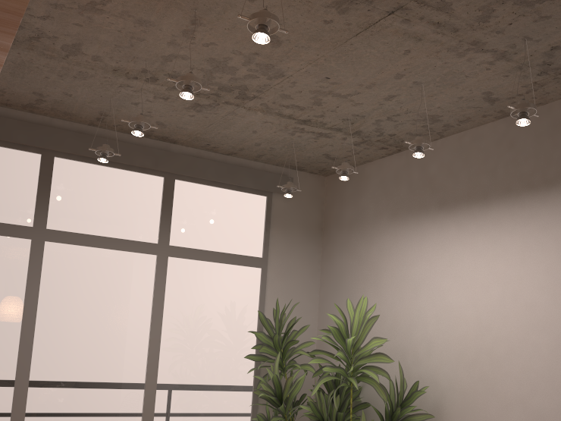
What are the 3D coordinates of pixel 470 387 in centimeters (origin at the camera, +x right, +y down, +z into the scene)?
(134, 125, 461)

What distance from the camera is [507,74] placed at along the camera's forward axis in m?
4.04

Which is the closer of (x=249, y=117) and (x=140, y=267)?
(x=249, y=117)

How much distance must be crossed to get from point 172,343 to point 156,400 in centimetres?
49

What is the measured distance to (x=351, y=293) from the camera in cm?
607

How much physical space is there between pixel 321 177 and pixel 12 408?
138 inches

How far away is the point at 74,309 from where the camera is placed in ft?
17.7

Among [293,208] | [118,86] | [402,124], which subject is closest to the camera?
[118,86]

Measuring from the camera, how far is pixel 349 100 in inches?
184

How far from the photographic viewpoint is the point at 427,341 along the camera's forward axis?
507 centimetres

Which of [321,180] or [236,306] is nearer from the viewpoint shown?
[236,306]

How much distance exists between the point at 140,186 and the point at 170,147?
0.46 m

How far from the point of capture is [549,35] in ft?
11.6

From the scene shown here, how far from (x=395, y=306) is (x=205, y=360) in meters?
1.75

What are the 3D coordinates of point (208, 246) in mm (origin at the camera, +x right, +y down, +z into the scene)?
(-651, 330, 6042)

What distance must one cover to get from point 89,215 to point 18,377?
4.54 ft

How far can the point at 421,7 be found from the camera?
3.35 m

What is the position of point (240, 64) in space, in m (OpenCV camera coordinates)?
(-0.24, -0.89, 4.21)

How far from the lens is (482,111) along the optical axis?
468cm

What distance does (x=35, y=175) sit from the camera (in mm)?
5410

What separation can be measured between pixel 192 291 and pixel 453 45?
322cm

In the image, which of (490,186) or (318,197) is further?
(318,197)

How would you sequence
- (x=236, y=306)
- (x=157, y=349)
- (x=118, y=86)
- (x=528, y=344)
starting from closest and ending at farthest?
(x=528, y=344) < (x=118, y=86) < (x=157, y=349) < (x=236, y=306)
